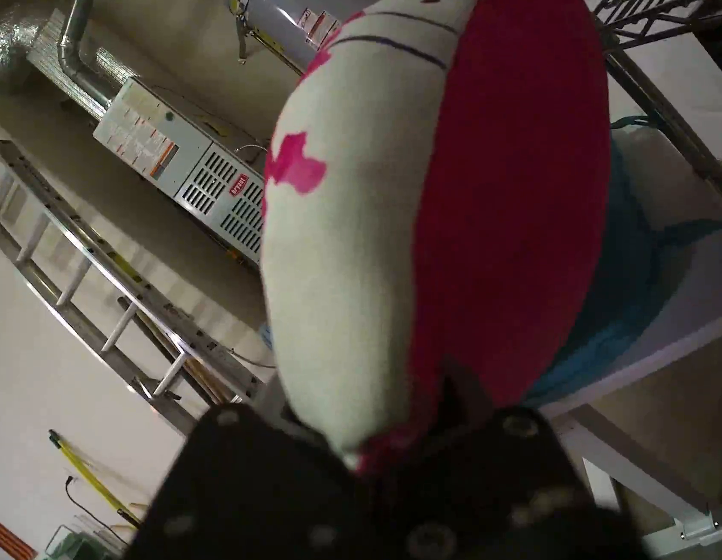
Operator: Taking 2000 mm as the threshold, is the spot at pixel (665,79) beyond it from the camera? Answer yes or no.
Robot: no
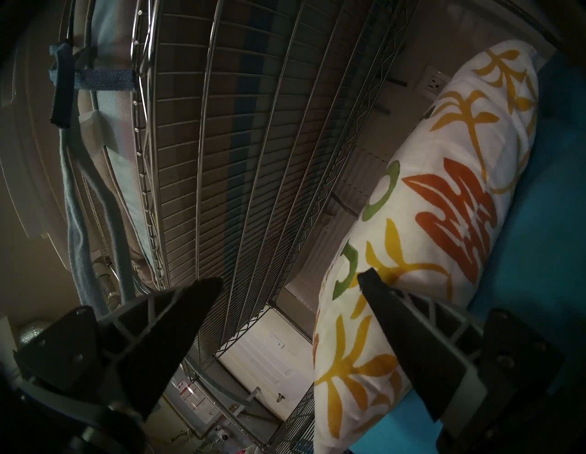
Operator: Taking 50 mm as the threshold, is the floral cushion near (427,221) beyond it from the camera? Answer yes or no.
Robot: yes
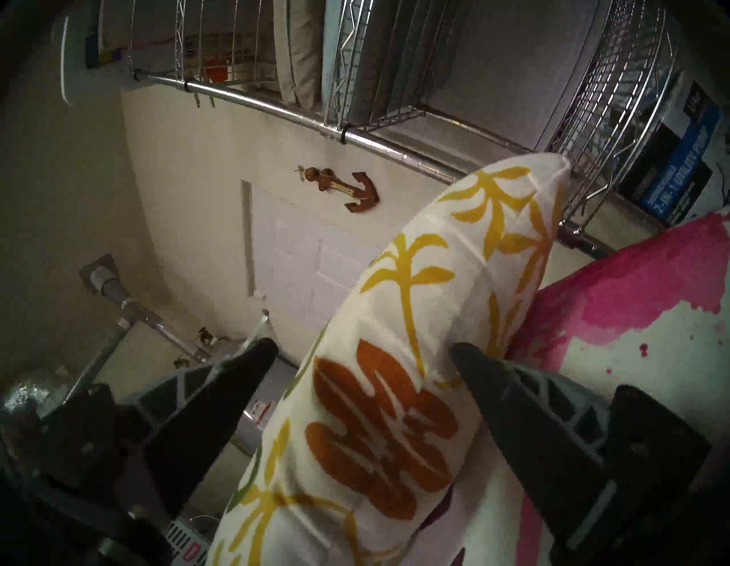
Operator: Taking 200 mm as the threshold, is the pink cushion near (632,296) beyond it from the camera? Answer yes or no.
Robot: no
